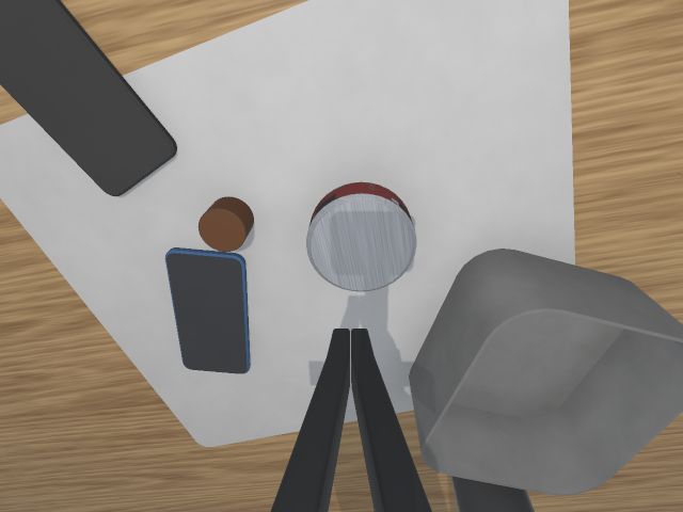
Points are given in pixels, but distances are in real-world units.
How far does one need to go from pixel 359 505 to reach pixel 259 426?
208mm

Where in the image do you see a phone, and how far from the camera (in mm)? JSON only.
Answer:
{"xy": [210, 308], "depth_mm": 348}

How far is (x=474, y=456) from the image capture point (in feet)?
1.176

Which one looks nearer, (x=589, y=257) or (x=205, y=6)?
(x=205, y=6)

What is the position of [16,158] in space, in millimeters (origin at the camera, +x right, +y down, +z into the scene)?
(-257, -77, 292)

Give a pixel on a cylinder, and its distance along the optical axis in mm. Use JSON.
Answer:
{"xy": [226, 224], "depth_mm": 283}

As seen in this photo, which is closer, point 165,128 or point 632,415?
point 165,128

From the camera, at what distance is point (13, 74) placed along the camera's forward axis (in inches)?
10.02

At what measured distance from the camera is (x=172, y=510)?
546 millimetres

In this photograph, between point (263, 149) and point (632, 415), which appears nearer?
point (263, 149)

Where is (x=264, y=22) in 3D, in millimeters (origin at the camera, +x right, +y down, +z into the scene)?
(-51, -153, 242)

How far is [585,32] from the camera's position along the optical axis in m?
0.240

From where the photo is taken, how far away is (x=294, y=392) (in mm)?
412

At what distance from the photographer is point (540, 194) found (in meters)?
0.292

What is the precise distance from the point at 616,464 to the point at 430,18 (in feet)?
1.295

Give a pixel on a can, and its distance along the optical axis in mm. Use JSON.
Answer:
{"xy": [361, 237], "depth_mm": 277}

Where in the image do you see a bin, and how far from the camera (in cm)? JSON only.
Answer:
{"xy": [543, 374], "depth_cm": 38.3}

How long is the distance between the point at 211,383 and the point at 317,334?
0.141 metres

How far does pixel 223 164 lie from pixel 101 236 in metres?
0.134

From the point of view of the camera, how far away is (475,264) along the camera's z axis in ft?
1.030

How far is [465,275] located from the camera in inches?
12.44
